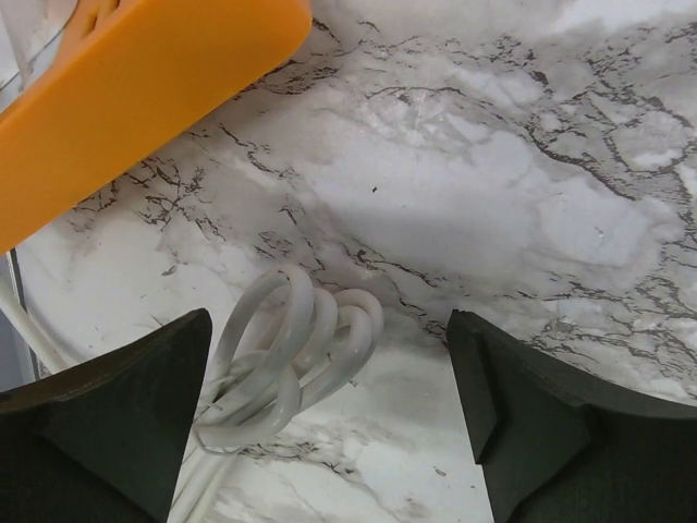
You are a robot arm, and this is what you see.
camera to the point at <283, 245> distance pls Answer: The point at <283, 245> is at a depth of 6.5 in.
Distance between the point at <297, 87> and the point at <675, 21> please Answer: In the real scene, the point at <297, 87> and the point at <675, 21> are separated by 4.3 in, point to point.
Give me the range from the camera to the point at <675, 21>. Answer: From the viewpoint of this photo, the point at <675, 21> is 4.4 in away.
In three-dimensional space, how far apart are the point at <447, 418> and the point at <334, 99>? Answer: The direct distance between the point at <447, 418> and the point at <334, 99> works out to 5.0 in.
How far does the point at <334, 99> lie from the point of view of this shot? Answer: The range from the camera to the point at <334, 99> is 5.6 in.
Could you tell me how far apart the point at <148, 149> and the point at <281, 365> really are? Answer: The Euclidean distance from the point at <148, 149> to the point at <281, 365> measures 3.2 in.
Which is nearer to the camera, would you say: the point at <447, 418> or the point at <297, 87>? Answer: When the point at <447, 418> and the point at <297, 87> are compared by distance to the camera, the closer is the point at <297, 87>.
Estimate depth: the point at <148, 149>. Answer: The distance from the camera to the point at <148, 149> is 5.0 in.
